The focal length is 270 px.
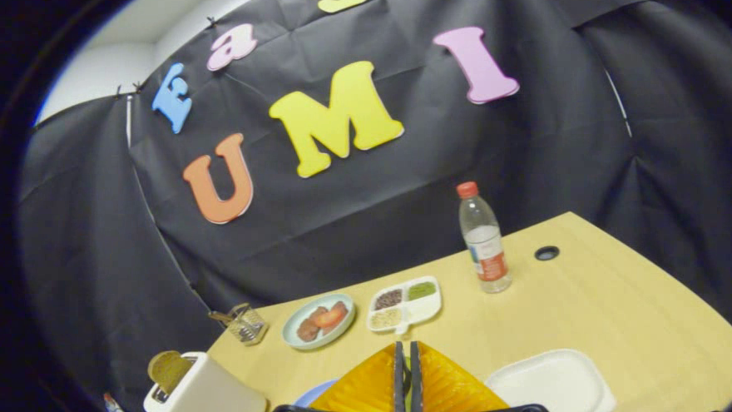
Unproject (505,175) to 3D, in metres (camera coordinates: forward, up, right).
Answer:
(0.725, 0.114, 0.413)

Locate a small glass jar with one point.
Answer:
[244,325]

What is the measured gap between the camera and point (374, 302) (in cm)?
57.5

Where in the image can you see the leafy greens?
(406, 377)

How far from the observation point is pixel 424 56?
26.80 inches

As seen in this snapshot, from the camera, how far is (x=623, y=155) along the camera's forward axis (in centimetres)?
55.0

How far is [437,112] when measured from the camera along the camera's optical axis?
2.353ft

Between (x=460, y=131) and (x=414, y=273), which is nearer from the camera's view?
(x=414, y=273)

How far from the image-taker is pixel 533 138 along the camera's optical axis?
2.212 feet

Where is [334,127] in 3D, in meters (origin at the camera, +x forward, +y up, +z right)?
(0.787, 0.273, -0.103)

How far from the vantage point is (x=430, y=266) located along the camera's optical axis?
25.39 inches

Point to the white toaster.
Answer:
(206,408)

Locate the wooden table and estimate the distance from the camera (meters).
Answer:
[627,312], 0.208 meters

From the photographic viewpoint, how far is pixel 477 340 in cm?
34.0

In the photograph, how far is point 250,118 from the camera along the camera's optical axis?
81.6 centimetres

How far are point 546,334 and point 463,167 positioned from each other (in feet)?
1.897

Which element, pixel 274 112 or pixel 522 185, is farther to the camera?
pixel 274 112

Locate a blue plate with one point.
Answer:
(315, 394)

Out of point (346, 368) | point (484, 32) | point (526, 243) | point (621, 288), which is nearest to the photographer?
point (621, 288)

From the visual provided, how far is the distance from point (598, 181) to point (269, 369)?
1133mm

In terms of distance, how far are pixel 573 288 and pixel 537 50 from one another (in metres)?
0.797

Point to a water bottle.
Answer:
(486, 241)

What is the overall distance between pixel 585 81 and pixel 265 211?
1.167 metres
